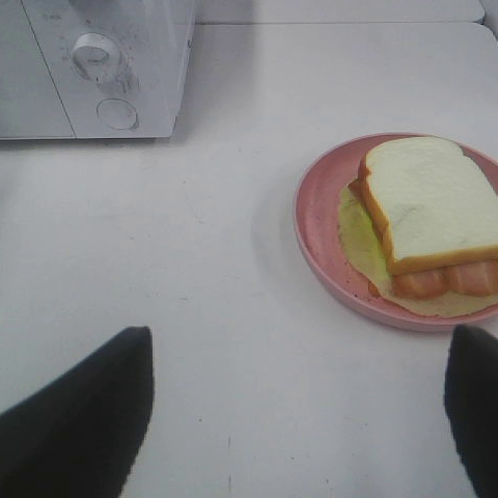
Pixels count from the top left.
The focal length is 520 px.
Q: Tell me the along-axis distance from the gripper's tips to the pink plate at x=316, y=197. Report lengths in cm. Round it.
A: 35 centimetres
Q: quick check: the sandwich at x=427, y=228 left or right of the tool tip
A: Right
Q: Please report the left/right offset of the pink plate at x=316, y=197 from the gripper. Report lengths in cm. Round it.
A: 2 centimetres to the right
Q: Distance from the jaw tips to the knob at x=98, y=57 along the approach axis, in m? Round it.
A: 0.35 metres
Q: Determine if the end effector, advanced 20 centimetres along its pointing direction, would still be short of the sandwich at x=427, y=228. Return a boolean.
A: True
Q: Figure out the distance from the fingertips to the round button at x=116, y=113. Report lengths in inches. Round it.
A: 17 inches
